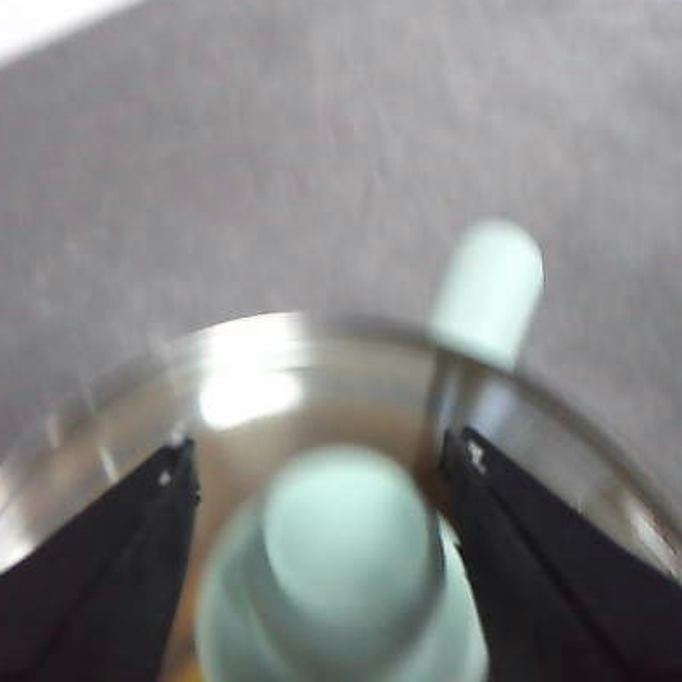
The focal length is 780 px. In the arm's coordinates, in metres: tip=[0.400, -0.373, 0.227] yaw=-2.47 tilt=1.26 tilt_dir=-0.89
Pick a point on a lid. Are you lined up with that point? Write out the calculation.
Lid: pixel (107, 425)
Going straight down, the gripper lands at: (332, 475)
Error right in the image ~ -0.053 m
Error up in the image ~ 0.044 m
Image right, in the arm's axes = (cos(yaw), sin(yaw)) = (cos(-2.47), sin(-2.47)) = (-0.783, -0.622)
Image up, in the arm's axes = (-sin(yaw), cos(yaw)) = (0.622, -0.783)
Move = error right * image right + error up * image up = -0.053 * (-0.783, -0.622) + 0.044 * (0.622, -0.783) = (0.069, -0.001) m
New position = tip + move = (0.400, -0.373) + (0.069, -0.001) = (0.469, -0.374) m
Distance to move = sqrt(0.069**2 + (-0.001)**2) = 0.069 m
Lined up (within 0.02 m)? 0.069 >= 0.02, so no
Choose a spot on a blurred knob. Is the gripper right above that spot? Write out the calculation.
Blurred knob: pixel (339, 562)
Going straight down, the gripper lands at: (332, 475)
Error right in the image ~ 0.001 m
Error up in the image ~ -0.013 m
Image right, in the arm's axes = (cos(yaw), sin(yaw)) = (cos(-2.47), sin(-2.47)) = (-0.783, -0.622)
Image up, in the arm's axes = (-sin(yaw), cos(yaw)) = (0.622, -0.783)
Move = error right * image right + error up * image up = 0.001 * (-0.783, -0.622) + (-0.013) * (0.622, -0.783) = (-0.009, 0.010) m
New position = tip + move = (0.400, -0.373) + (-0.009, 0.010) = (0.391, -0.363) m
Distance to move = sqrt((-0.009)**2 + 0.010**2) = 0.013 m
Lined up (within 0.02 m)? 0.013 < 0.02, so yes
